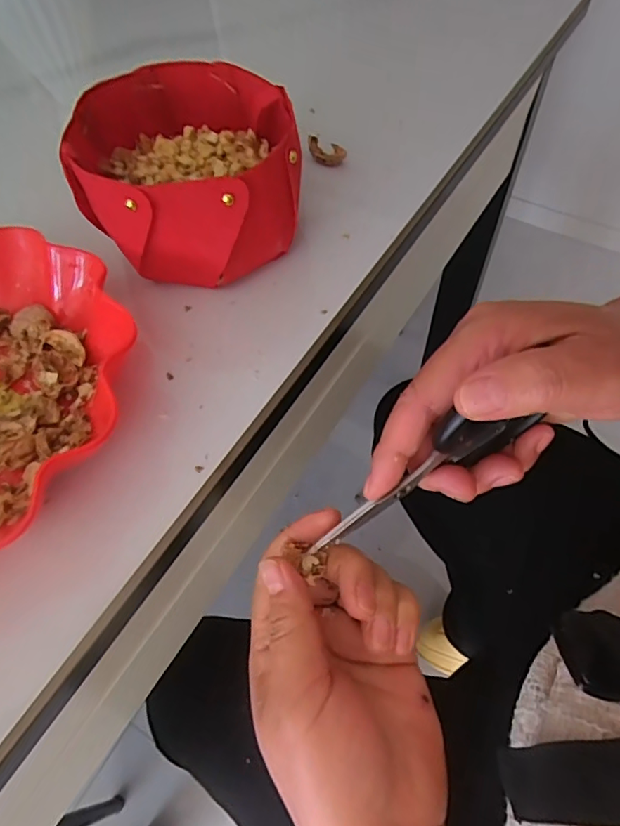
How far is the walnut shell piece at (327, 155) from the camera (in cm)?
33.1
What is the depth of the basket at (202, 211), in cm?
27.2
